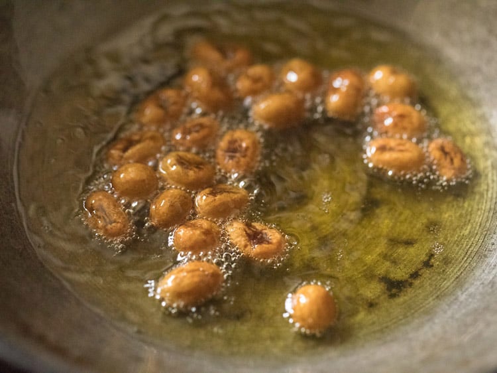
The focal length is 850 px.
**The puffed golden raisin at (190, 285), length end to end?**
~1.6 cm.

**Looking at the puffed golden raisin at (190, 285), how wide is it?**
~1.1 cm.

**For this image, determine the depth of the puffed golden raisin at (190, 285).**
~20.4 cm.

